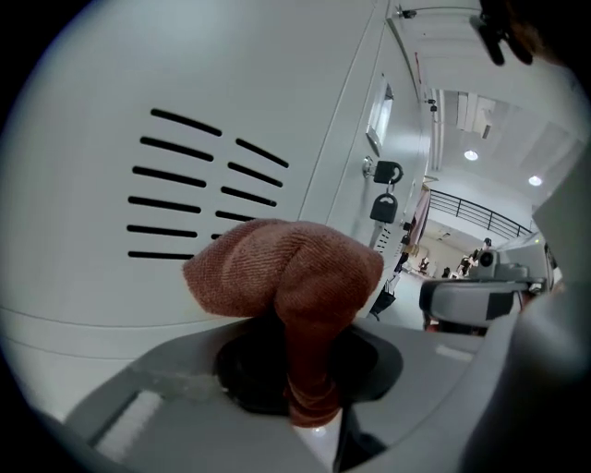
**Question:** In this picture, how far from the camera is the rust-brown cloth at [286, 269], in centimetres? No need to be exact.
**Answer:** The rust-brown cloth at [286, 269] sits about 7 centimetres away.

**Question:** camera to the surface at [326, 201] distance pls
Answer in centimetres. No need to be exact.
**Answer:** I'd estimate 10 centimetres.

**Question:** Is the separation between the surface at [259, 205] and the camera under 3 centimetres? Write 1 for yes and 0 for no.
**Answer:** 0

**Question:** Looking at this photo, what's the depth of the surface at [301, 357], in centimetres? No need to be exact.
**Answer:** 7 centimetres.

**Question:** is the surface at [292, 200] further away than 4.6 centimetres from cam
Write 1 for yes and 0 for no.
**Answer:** 1

